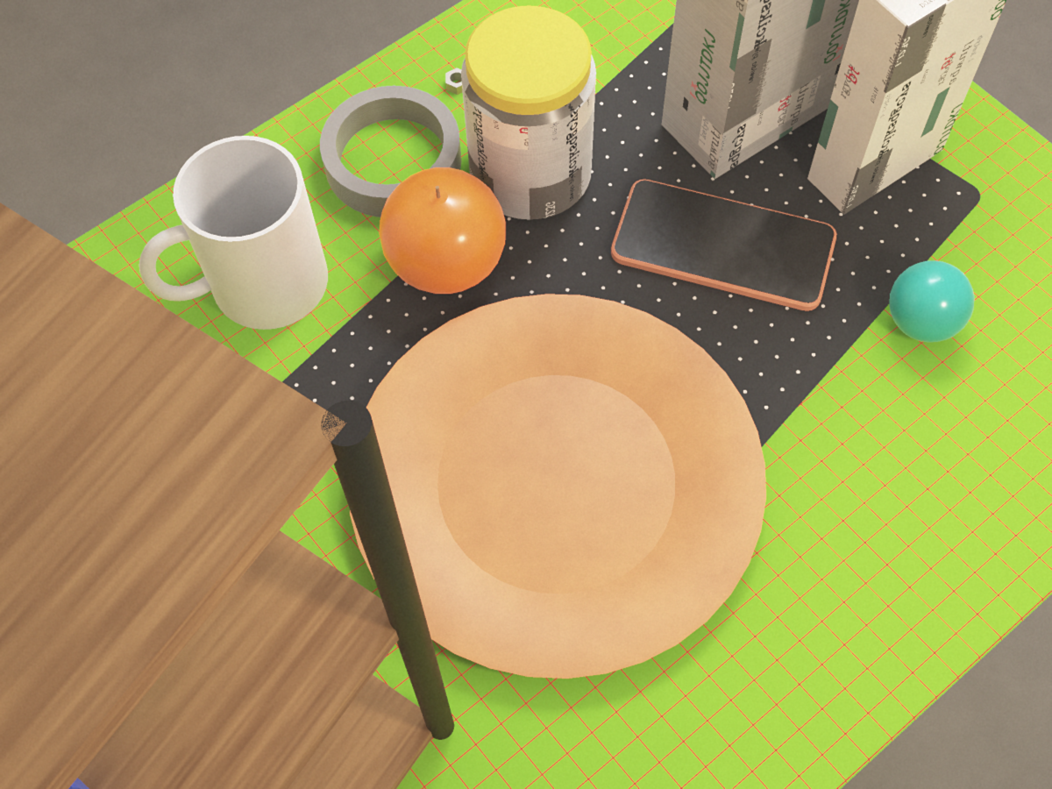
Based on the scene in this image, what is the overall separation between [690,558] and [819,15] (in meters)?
0.36

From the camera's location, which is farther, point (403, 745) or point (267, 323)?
point (267, 323)

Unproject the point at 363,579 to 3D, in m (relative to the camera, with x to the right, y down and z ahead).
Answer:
(-0.099, 0.113, 0.804)

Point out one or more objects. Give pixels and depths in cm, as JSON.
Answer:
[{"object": "plate", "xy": [568, 483], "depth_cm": 82.6}, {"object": "nut", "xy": [452, 77], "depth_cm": 97.8}]

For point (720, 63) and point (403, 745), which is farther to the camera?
point (720, 63)

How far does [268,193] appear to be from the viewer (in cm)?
87.7

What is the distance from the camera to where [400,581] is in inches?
20.41

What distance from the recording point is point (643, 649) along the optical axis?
766 millimetres

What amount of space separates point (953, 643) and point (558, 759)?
0.799 feet

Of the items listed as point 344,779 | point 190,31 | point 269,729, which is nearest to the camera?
point 269,729

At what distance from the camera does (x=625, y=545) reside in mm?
807

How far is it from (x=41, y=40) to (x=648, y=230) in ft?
4.53

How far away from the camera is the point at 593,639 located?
0.77 metres

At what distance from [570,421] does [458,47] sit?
0.33m

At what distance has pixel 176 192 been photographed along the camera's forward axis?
810 mm

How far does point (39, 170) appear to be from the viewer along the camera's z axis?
1.84 m

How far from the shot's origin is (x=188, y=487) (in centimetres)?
39.8

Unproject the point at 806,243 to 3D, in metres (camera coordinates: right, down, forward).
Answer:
(0.192, -0.103, 0.900)
